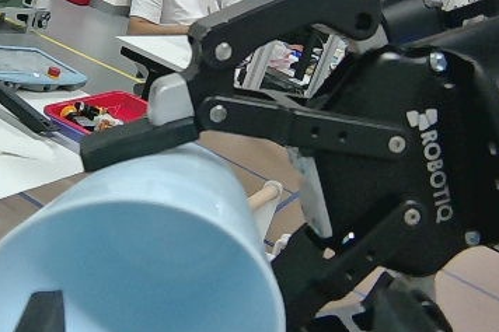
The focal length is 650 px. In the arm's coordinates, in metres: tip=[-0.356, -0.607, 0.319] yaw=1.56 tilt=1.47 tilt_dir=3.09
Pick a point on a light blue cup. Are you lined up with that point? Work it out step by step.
Light blue cup: at (149, 247)
Spot straight below the gripper: below the picture
Offset right in the picture ≈ -0.016 m
Offset up in the picture ≈ 0.074 m
Picture right, in the arm's axes = (cos(yaw), sin(yaw)) = (cos(1.56), sin(1.56)) = (0.011, 1.000)
Picture up, in the arm's axes = (-sin(yaw), cos(yaw)) = (-1.000, 0.011)
Move = offset right * picture right + offset up * picture up = -0.016 * (0.011, 1.000) + 0.074 * (-1.000, 0.011) = (-0.074, -0.015) m
Goal = tip + move = (-0.356, -0.607) + (-0.074, -0.015) = (-0.430, -0.622) m
Distance to move = sqrt((-0.074)^2 + (-0.015)^2) = 0.076 m
Lined up (within 0.02 m)? 0.076 >= 0.02, so no
